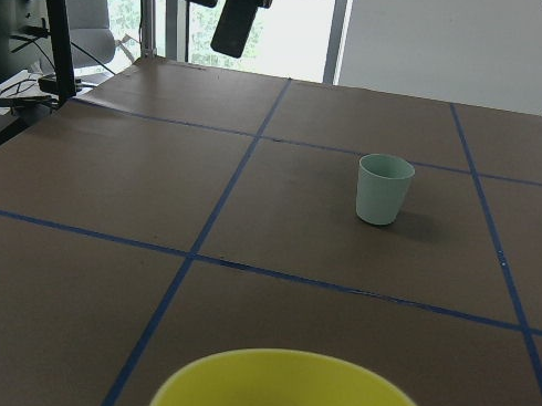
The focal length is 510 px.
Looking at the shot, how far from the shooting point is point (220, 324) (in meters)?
0.552

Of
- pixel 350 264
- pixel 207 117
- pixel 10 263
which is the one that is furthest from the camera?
pixel 207 117

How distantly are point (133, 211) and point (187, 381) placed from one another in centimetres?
52.0

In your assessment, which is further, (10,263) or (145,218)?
(145,218)

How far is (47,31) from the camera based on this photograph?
1.138 m

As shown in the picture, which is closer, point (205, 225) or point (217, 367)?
point (217, 367)

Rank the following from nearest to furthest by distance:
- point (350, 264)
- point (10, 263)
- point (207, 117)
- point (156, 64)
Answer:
point (10, 263), point (350, 264), point (207, 117), point (156, 64)

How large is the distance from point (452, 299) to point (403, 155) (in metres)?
0.412

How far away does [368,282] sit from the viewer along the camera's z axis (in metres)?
0.648

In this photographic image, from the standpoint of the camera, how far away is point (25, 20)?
1.061 meters

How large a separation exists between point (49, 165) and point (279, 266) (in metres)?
0.420

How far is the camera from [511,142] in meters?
1.114

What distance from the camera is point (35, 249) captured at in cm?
62.1

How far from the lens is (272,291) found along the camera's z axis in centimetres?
61.1

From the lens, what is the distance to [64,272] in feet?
1.938

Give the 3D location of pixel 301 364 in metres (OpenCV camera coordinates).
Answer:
(0.014, 0.076, 0.245)

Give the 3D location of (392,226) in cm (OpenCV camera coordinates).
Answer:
(17.7, 3.4, 76.8)

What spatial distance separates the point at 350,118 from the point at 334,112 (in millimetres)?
43

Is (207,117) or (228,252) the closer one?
(228,252)

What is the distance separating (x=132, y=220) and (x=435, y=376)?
42.2 cm

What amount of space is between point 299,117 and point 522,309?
0.608 meters

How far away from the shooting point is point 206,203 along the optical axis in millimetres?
762

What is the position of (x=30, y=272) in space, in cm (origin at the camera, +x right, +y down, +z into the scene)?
(-28.1, 8.1, 58.3)
